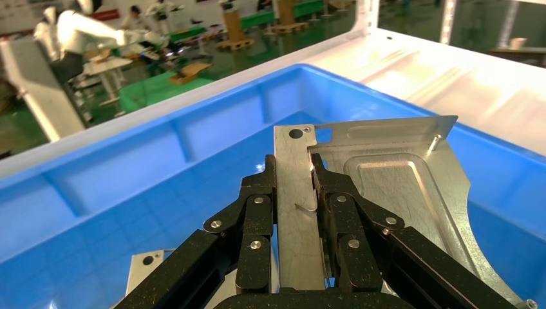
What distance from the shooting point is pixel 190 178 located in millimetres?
327

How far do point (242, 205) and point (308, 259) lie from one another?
37 millimetres

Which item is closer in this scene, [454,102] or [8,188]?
[8,188]

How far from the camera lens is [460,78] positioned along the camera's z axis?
49.0cm

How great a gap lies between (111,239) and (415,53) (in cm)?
61.5

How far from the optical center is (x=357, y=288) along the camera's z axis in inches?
3.10

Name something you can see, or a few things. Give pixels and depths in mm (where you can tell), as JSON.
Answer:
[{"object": "blue bin", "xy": [129, 168], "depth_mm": 297}, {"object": "silver stamped plate", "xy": [399, 192]}]

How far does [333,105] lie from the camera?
0.360m

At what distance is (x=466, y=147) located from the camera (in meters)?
0.272

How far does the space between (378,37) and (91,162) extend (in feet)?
1.991

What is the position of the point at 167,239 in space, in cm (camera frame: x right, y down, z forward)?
(-10.2, 7.8, 26.8)

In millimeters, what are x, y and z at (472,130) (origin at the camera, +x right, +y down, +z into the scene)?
(192, -27, 267)

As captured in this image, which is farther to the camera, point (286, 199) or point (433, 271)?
point (286, 199)

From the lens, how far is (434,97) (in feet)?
1.486

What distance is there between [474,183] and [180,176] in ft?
1.036

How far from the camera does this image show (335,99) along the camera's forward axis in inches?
13.87

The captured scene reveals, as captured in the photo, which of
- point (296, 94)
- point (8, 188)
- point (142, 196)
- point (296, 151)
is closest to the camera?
point (296, 151)

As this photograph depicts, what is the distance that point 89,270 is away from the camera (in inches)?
9.78
